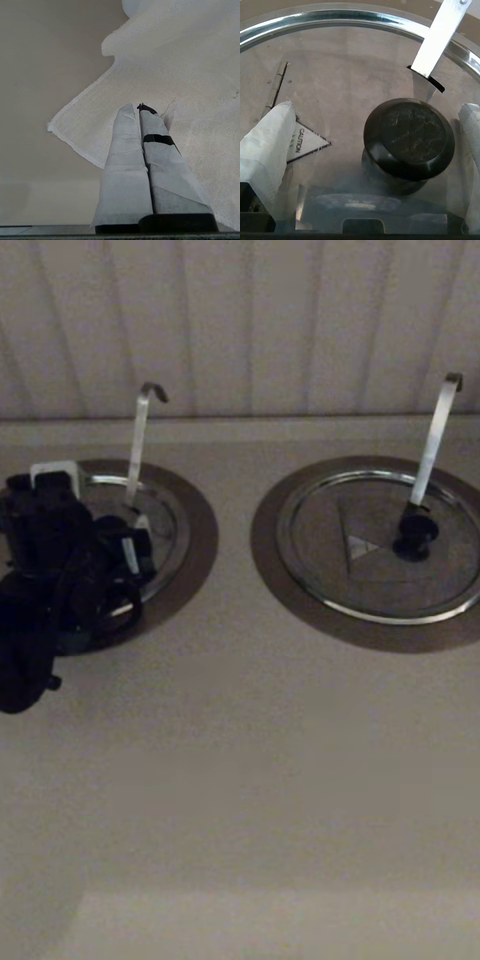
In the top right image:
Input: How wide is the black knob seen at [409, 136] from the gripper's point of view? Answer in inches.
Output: My estimate is 1.7 inches.
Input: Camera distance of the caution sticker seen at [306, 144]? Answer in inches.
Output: Around 4.8 inches.
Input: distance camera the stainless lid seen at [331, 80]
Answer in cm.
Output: 14.7 centimetres.
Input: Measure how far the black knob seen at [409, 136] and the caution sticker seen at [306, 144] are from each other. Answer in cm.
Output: Estimated: 5.8 centimetres.
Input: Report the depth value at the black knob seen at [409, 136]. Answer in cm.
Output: 10.2 centimetres, roughly.
